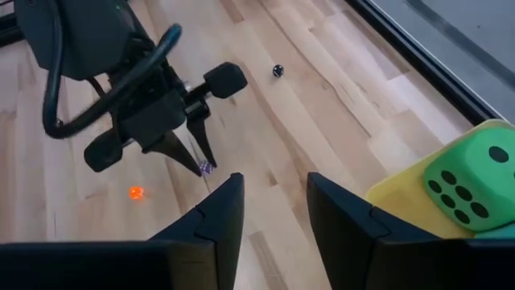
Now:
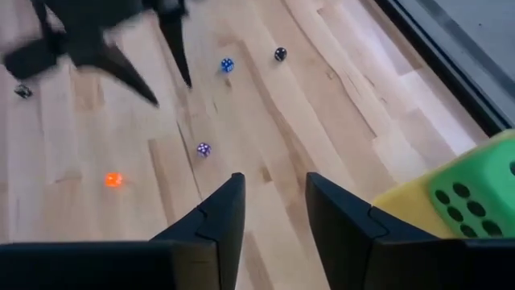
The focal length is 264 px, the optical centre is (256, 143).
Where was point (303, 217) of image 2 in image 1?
[308, 214]
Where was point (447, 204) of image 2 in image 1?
[440, 192]
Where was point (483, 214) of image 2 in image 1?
[470, 198]
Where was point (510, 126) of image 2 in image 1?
[493, 115]
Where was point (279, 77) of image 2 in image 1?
[278, 91]
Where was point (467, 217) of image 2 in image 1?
[458, 203]
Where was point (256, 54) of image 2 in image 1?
[256, 73]
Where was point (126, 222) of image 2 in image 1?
[149, 230]
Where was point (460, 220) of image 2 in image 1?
[453, 206]
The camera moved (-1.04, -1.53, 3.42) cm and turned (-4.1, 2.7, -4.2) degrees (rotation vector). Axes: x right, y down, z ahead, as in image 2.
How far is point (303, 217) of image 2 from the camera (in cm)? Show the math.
In image 1: (308, 214)
Lens distortion: small
Without the rotation = (308, 214) rotated by (4.1, -2.7, 4.2) degrees = (290, 197)
Disparity in y = 197 - 217 = -20 px
Pixels from centre = 197 - 143 = 54 px
Depth = (focal length · move down - pixels from centre · move ahead) / disparity = (264 · (-1.53) - 54 · 3.42) / (-20) = (-403.92 - 184.68) / (-20) = -588.6 / (-20) = 29.4 cm
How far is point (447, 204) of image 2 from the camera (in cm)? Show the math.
In image 1: (440, 192)
Lens distortion: small
Without the rotation = (440, 192) rotated by (4.1, -2.7, 4.2) degrees = (417, 184)
Disparity in x = 417 - 447 = -30 px
Pixels from centre = 417 - 256 = 161 px
Depth = (focal length · move right - pixels from centre · move ahead) / disparity = (264 · (-1.04) - 161 · 3.42) / (-30) = (-274.56 - 550.62) / (-30) = -825.18 / (-30) = 27.5 cm
